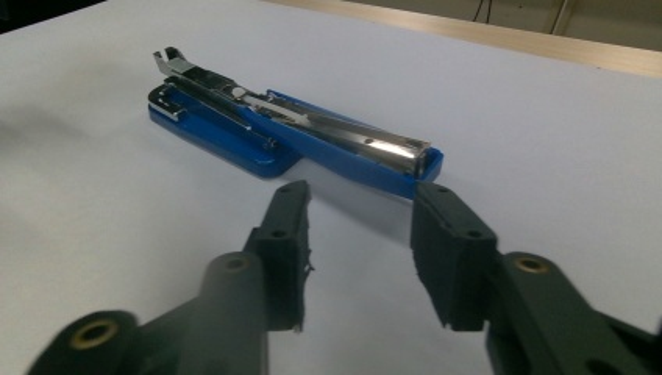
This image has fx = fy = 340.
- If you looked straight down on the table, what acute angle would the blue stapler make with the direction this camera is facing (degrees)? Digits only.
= 48
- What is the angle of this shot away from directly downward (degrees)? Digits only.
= 45
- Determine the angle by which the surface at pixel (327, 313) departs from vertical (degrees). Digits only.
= 90
